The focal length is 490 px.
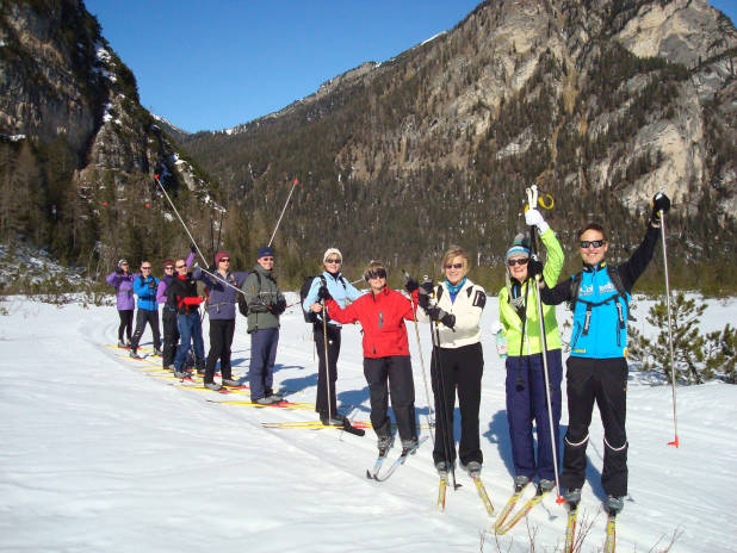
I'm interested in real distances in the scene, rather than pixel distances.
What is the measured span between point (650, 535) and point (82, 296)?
31.9 meters

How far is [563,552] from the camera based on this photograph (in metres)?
3.27

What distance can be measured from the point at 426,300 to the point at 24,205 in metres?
48.9

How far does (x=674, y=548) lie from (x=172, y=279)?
8.55m

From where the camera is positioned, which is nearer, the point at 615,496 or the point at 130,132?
the point at 615,496

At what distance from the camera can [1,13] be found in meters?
45.7

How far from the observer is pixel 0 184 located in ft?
135

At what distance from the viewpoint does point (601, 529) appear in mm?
3697

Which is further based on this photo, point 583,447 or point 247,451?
point 247,451

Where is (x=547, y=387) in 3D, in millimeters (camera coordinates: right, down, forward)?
(1500, 932, 4129)

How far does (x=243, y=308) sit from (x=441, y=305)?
363 cm

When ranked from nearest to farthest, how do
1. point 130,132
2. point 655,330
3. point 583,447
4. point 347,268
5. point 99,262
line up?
point 583,447
point 655,330
point 99,262
point 130,132
point 347,268

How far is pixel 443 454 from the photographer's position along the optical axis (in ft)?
15.0

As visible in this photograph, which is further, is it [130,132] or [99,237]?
[130,132]

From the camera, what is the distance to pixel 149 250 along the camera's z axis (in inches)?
1658

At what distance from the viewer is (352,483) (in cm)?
416

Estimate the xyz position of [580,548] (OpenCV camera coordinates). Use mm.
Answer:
(1401, 1804, 3271)

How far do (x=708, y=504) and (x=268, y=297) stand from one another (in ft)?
18.2

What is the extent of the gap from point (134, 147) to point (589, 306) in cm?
6196

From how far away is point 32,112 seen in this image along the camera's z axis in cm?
4684

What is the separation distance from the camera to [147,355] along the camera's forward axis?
1169cm

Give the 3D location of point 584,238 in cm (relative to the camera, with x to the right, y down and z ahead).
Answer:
(175, -30, 400)

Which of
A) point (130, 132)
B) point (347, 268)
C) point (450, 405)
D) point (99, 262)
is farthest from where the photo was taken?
point (347, 268)
